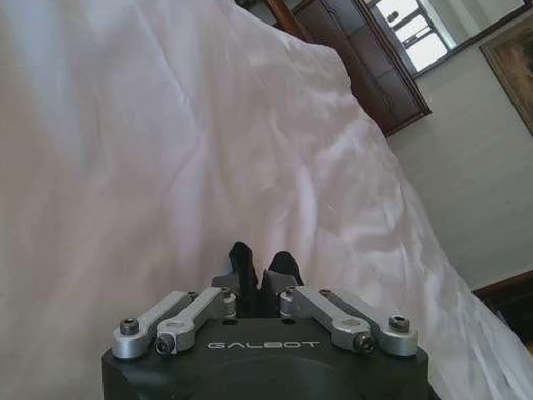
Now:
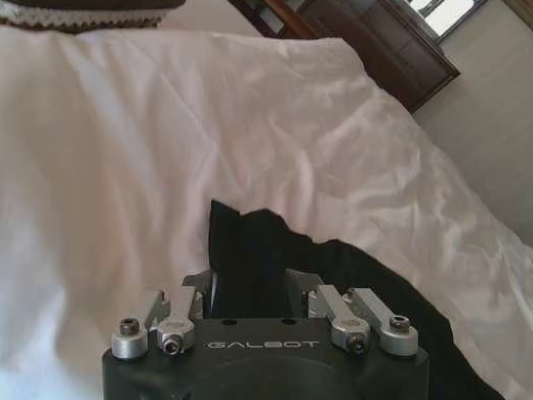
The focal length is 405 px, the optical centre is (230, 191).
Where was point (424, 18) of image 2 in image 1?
[405, 51]
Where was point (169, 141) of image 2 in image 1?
[135, 119]
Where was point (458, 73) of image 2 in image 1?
[429, 111]
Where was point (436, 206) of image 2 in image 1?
[415, 251]
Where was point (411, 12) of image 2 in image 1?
[395, 42]
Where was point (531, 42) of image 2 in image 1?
[498, 96]
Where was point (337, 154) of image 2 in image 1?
[333, 176]
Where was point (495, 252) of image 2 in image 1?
[458, 305]
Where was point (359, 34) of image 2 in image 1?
[343, 52]
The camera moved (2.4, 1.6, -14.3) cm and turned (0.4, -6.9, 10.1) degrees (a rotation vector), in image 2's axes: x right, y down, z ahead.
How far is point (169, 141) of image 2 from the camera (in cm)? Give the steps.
Same point in image 1: (135, 119)
Lens distortion: small
With the camera's turn undone = (135, 119) rotated by (-0.4, 6.9, -10.1) degrees = (175, 137)
Shift in x = 175 − 169 = 6 px, too small to triangulate
Depth by eye ≈ 35.9 cm
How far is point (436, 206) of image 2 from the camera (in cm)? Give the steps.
Same point in image 1: (415, 251)
Lens distortion: small
With the camera's turn undone = (415, 251) rotated by (-0.4, 6.9, -10.1) degrees = (486, 218)
Shift in x = 486 − 436 = 50 px
Pixels from centre = 486 − 230 = 256 px
Depth = (focal length × move right − pixels from centre × move ahead) ÷ shift = (405 × 2.4 − 256 × (-14.3)) ÷ 50 = (972 − (-3660.8)) ÷ 50 = 4632.8 ÷ 50 = 92.7 cm
